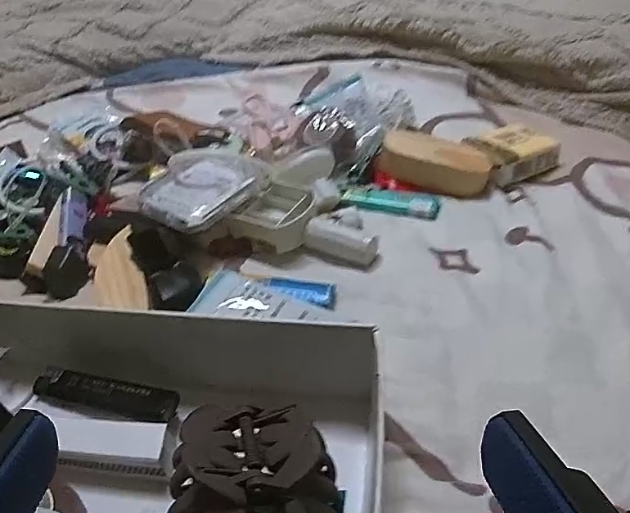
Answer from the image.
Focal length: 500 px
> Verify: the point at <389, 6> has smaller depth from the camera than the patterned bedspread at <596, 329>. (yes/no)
no
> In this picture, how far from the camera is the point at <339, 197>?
36.2 centimeters
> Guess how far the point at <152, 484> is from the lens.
19.5 centimeters
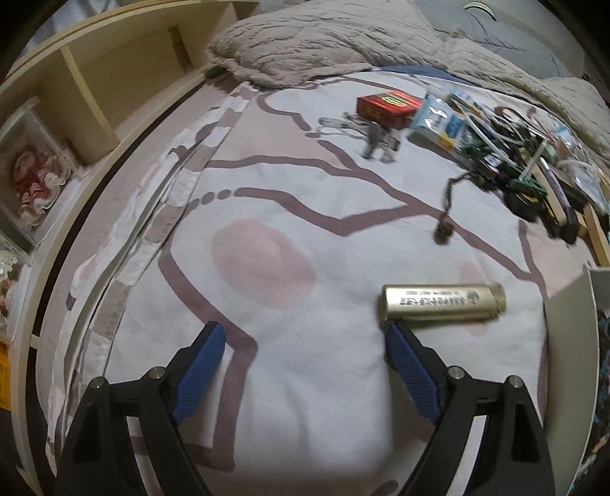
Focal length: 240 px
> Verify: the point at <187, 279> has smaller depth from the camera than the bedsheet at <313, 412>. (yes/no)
no
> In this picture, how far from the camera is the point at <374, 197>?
15.3 centimeters
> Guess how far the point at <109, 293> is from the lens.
11.2 centimeters
